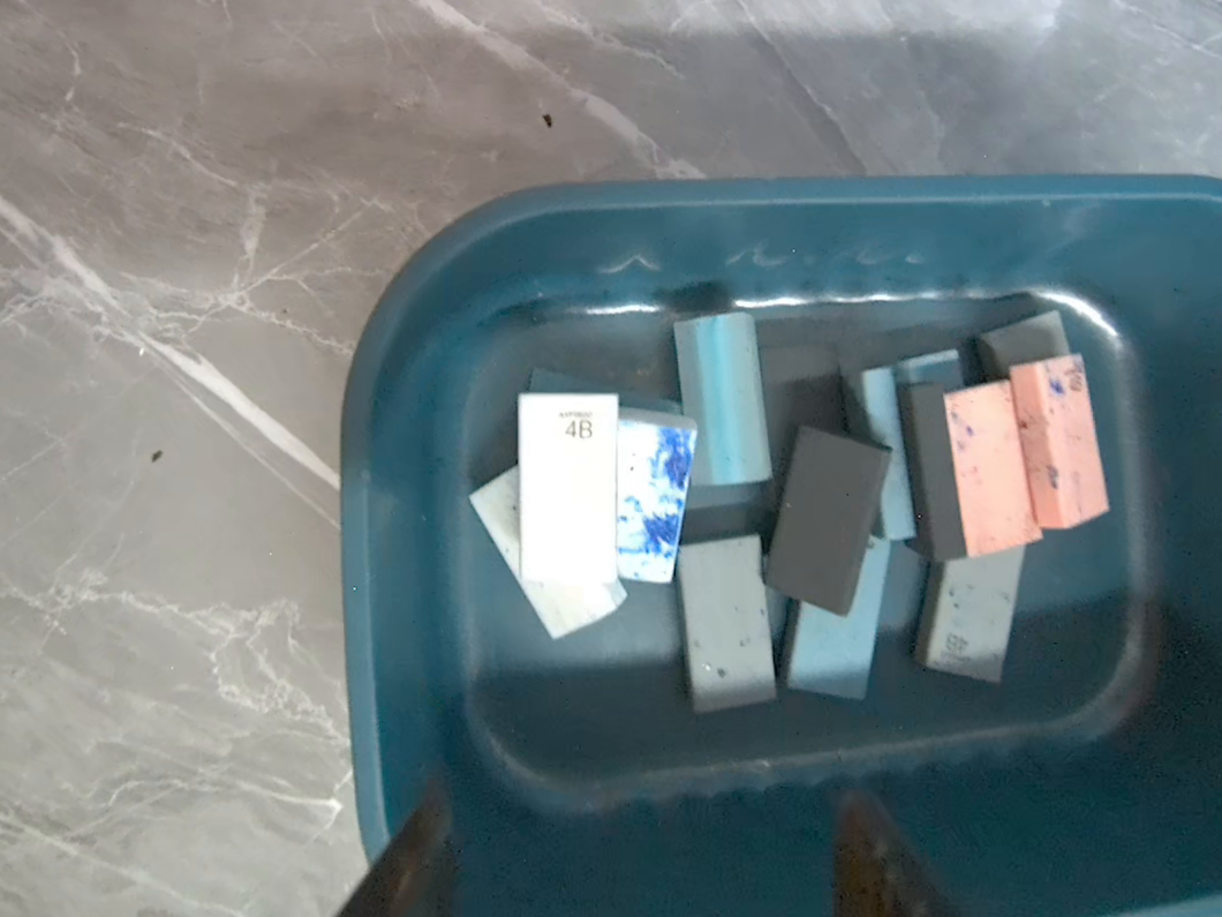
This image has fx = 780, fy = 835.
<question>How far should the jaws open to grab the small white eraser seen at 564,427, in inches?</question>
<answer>0.9 inches.</answer>
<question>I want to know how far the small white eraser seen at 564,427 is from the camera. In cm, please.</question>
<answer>19.1 centimetres.</answer>
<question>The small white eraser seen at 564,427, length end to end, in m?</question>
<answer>0.044 metres.</answer>
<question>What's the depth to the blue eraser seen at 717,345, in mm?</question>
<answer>213 millimetres.</answer>
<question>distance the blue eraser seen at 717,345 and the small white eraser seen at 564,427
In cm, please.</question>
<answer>5.0 centimetres.</answer>
